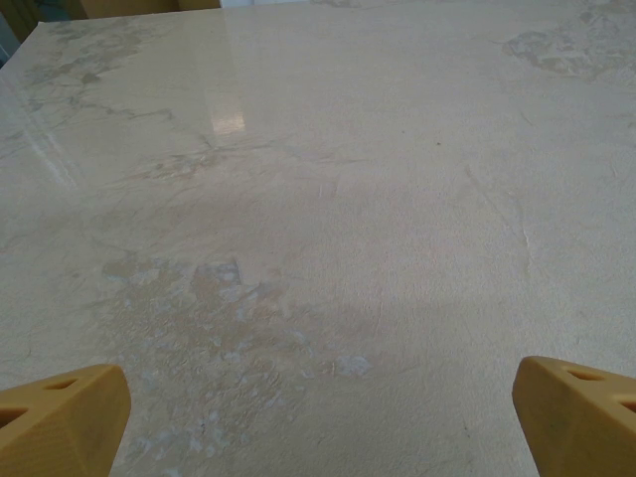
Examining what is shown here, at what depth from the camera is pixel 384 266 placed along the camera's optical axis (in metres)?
0.197

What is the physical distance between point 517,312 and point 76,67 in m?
0.401

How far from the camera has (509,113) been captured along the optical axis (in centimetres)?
27.5

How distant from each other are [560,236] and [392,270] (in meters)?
0.094

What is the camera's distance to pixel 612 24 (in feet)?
1.160

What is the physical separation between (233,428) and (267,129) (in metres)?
0.195

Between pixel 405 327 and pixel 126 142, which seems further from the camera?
pixel 126 142

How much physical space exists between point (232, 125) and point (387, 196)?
0.127 metres

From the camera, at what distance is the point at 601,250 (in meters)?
0.198

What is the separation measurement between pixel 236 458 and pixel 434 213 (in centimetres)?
15.6

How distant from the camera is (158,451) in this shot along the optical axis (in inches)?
5.82

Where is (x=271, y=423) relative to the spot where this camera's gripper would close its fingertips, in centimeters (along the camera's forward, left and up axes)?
(5.9, 1.8, -4.0)

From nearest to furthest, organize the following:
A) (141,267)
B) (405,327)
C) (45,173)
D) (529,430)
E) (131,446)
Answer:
1. (529,430)
2. (131,446)
3. (405,327)
4. (141,267)
5. (45,173)

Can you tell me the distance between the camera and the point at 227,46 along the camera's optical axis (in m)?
0.359

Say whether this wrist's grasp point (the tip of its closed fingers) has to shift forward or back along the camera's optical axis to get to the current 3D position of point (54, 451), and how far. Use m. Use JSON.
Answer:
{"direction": "back", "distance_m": 0.023}

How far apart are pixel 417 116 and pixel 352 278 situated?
5.74 inches

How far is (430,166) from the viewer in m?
0.243

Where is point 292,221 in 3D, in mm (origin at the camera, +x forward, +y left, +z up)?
(219, 12, 8)

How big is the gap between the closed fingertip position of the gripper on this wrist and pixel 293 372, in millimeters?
76

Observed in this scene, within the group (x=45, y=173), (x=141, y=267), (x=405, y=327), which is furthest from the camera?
(x=45, y=173)

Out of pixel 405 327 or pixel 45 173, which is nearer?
pixel 405 327

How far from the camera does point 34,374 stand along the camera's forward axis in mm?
169

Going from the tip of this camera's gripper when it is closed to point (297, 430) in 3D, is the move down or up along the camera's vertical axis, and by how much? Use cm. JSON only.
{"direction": "down", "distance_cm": 4.2}

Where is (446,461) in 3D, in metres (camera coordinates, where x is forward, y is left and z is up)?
(0.142, -0.049, -0.083)

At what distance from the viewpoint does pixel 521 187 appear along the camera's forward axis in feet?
0.750

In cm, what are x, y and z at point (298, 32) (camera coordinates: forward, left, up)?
(37.1, 1.5, 19.6)

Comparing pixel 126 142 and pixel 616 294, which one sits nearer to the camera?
pixel 616 294
